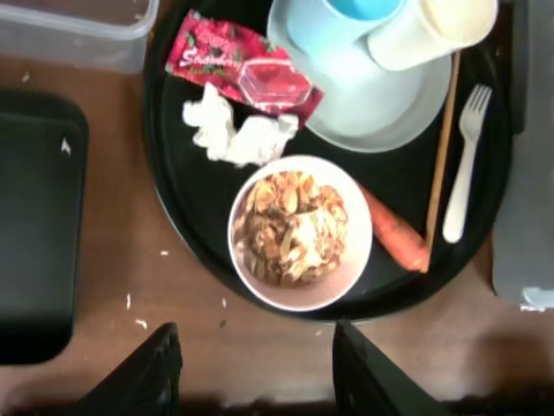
1. Set the gripper width for the red wrapper at (x=224, y=56): how wide is it?
A: 0.055 meters
B: 0.100 meters
A: 0.055 meters
2. Need to know how long the red wrapper at (x=224, y=56) is before moving on.
A: 0.267 meters
B: 0.128 meters
B: 0.128 meters
3. how far apart the white fork at (x=474, y=109) and the red wrapper at (x=224, y=56)
A: 0.264 meters
B: 1.158 meters
C: 0.553 meters
A: 0.264 meters
4. Work out how far the chopstick at (x=432, y=224) is from the carrot at (x=403, y=243).
A: 0.079 meters
B: 0.056 meters
C: 0.158 meters
D: 0.112 meters
B: 0.056 meters
5. What's the distance from my viewpoint to the chopstick at (x=432, y=224)?
A: 0.372 meters
B: 0.587 meters
A: 0.372 meters
